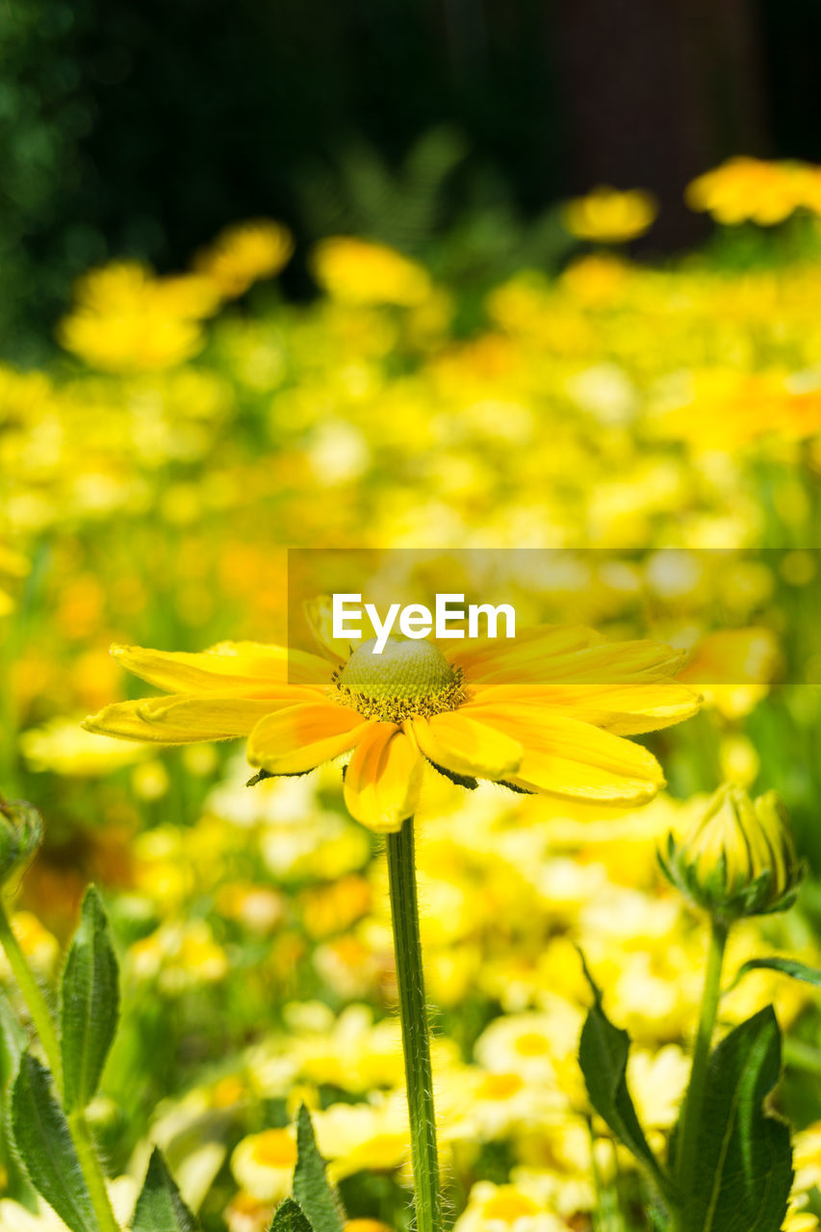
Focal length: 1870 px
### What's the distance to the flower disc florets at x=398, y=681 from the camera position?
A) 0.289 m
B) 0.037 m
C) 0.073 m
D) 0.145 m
A) 0.289 m

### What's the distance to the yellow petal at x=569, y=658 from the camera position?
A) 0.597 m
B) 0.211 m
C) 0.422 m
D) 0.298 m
D) 0.298 m

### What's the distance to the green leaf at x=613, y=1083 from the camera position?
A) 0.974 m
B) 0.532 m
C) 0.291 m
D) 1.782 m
C) 0.291 m

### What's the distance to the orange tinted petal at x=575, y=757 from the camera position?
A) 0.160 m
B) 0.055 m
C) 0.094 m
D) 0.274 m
D) 0.274 m

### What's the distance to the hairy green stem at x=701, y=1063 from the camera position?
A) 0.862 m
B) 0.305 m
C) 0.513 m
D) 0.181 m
B) 0.305 m

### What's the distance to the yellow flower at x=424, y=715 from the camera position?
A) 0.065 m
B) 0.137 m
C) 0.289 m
C) 0.289 m

